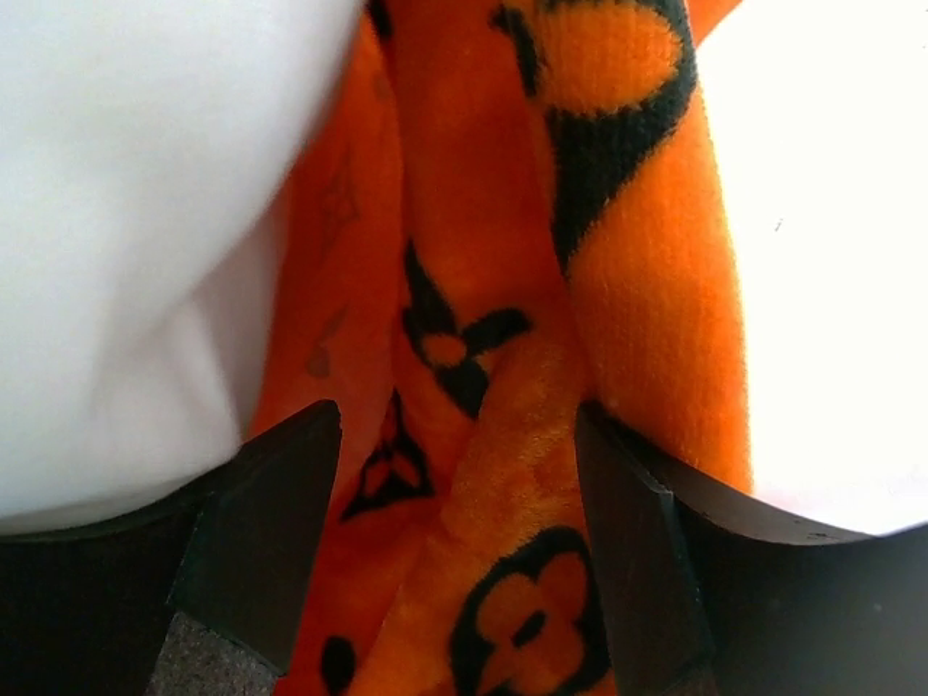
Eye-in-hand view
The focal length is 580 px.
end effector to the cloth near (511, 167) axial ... 0.027 m
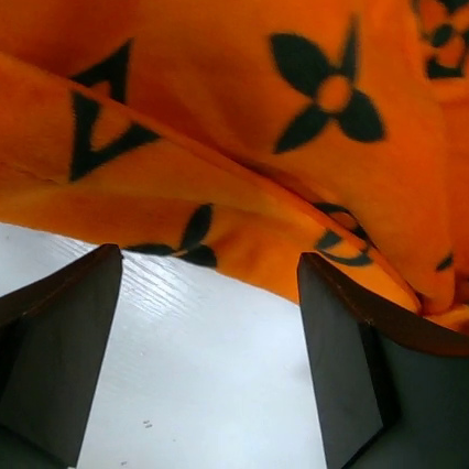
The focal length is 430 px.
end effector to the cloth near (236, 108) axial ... 0.043 m
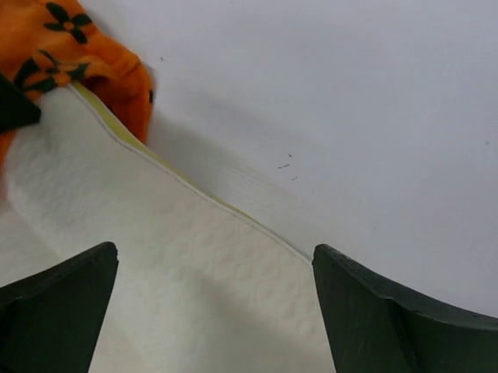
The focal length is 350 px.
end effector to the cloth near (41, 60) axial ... 0.180 m
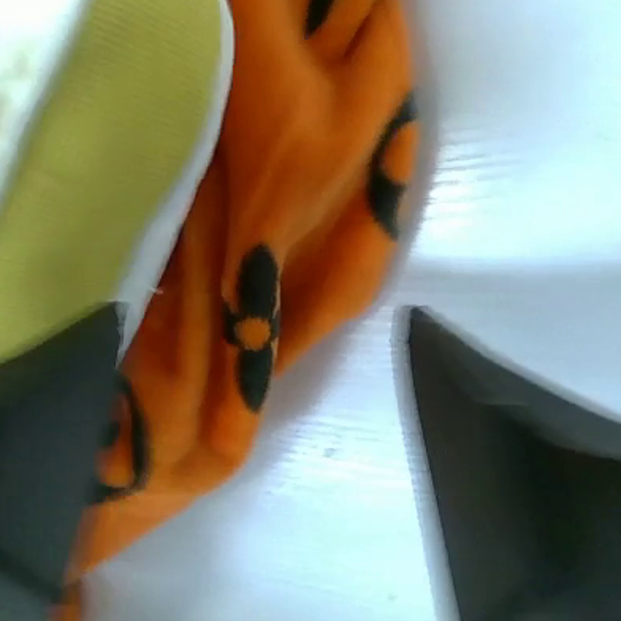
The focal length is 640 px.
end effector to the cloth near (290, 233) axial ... 0.056 m
